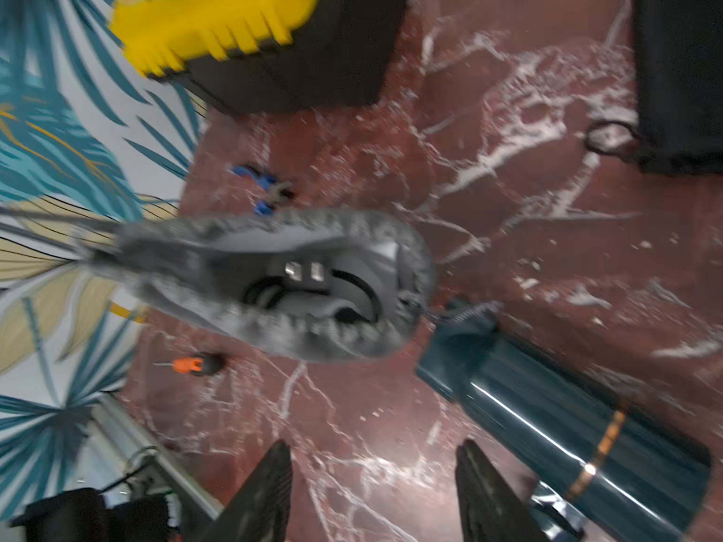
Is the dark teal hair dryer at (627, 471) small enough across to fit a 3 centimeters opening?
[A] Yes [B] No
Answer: [B]
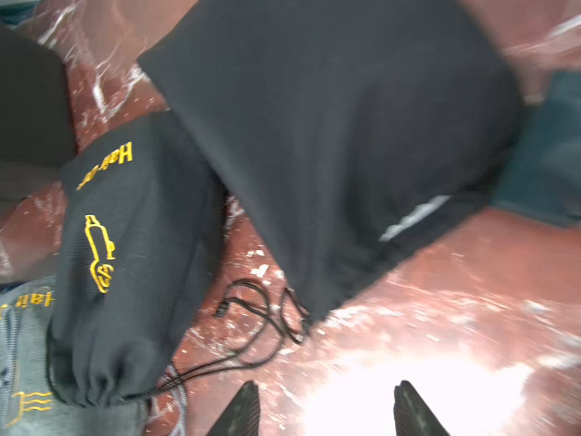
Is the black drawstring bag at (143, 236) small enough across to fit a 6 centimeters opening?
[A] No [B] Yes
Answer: [A]
